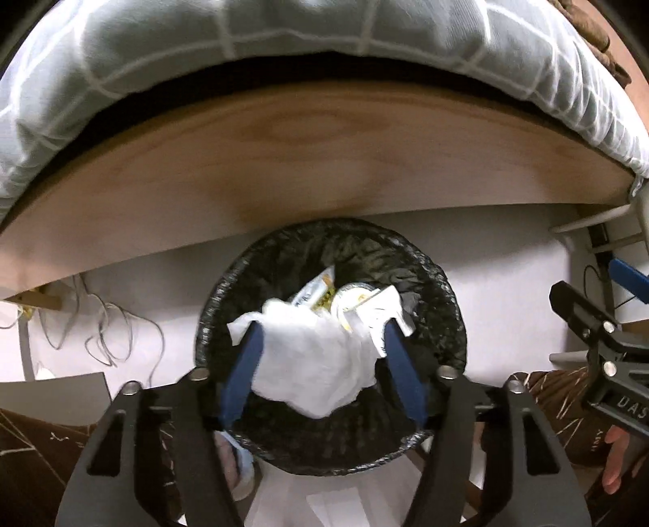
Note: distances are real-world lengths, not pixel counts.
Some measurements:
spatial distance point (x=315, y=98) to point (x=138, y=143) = 10 centimetres
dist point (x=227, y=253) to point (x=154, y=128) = 43 centimetres
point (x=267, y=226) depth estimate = 25 centimetres
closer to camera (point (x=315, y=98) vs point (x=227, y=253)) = point (x=315, y=98)
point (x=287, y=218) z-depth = 24 centimetres
